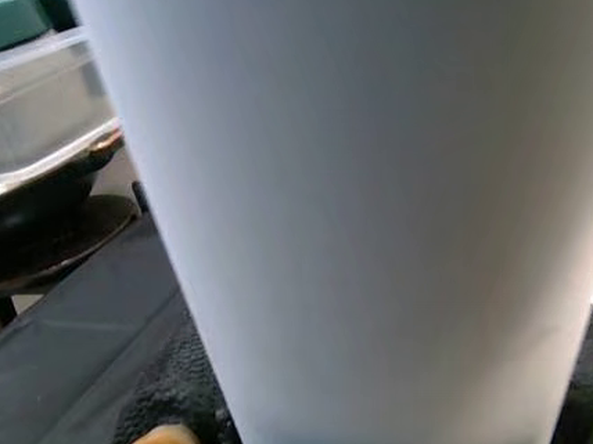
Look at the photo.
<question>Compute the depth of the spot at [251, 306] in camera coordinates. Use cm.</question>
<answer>around 6 cm</answer>
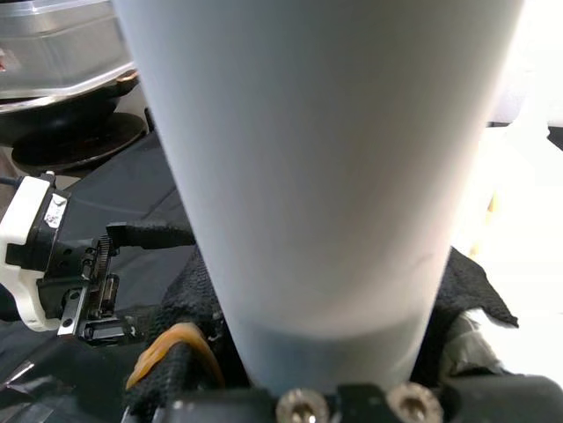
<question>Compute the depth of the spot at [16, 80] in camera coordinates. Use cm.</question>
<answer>around 55 cm</answer>
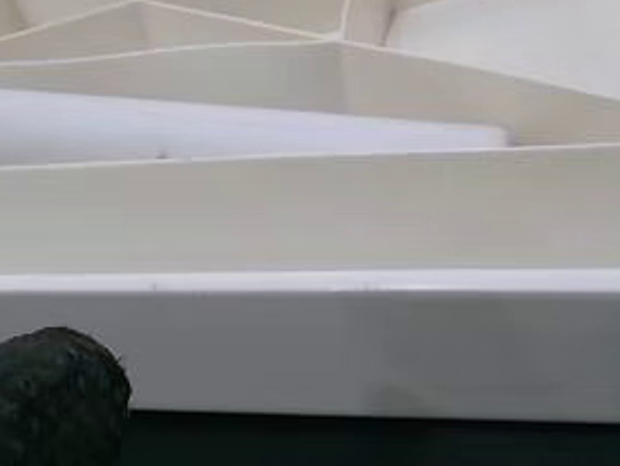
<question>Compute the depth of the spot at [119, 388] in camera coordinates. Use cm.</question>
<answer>around 10 cm</answer>
